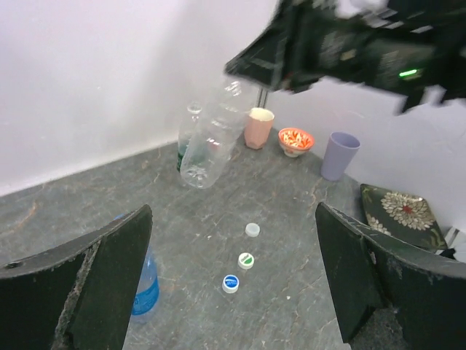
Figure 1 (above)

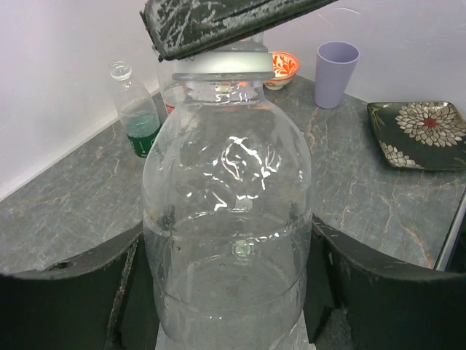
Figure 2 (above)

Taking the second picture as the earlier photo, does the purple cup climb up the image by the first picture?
no
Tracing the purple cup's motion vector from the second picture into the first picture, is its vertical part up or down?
down
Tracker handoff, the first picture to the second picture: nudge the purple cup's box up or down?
up
